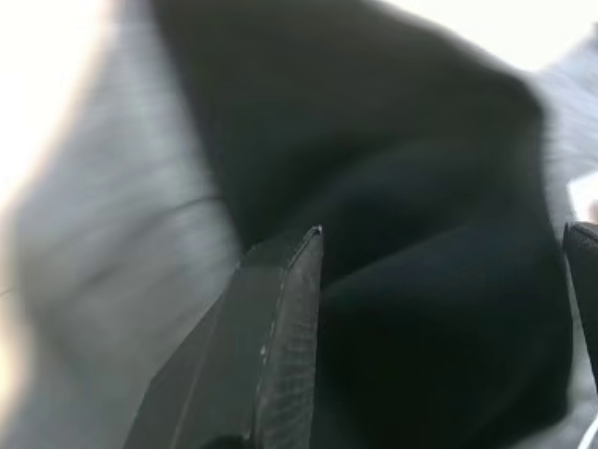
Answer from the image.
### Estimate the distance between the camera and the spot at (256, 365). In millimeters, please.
66 millimetres

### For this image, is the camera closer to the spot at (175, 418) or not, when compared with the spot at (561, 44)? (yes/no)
Yes

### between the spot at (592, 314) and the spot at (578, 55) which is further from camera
The spot at (578, 55)

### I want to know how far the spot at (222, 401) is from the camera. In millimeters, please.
63 millimetres

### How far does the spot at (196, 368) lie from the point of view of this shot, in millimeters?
67 millimetres

